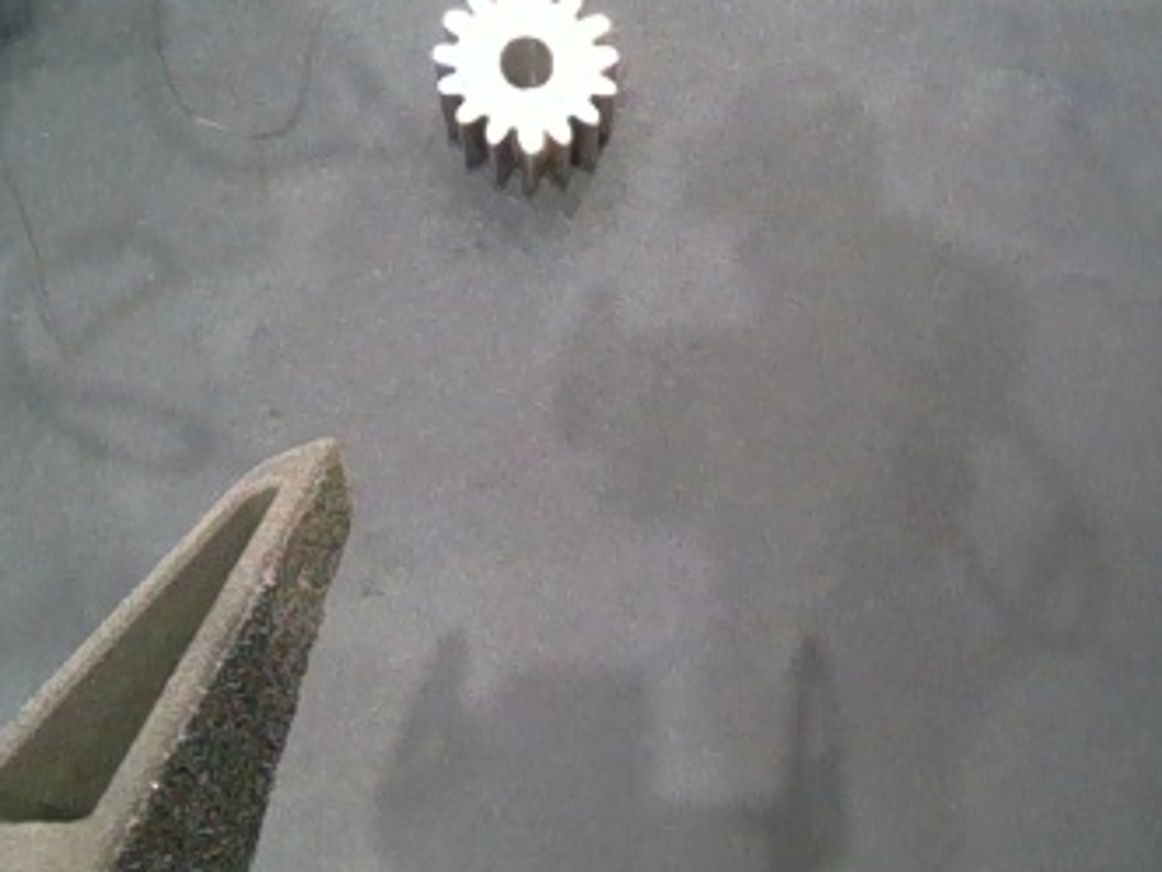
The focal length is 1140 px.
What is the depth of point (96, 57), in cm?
32.5
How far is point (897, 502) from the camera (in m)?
0.338
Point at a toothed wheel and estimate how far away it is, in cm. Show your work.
Pixel: (530, 64)
Endpoints: (439, 85), (614, 85)
Apparent span = 614 - 439 = 175 px
Real span ≈ 4.7 cm
Depth = focal length × real span / apparent span = 1140 × 4.7 / 175 = 30.6 cm
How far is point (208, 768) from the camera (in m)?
0.088
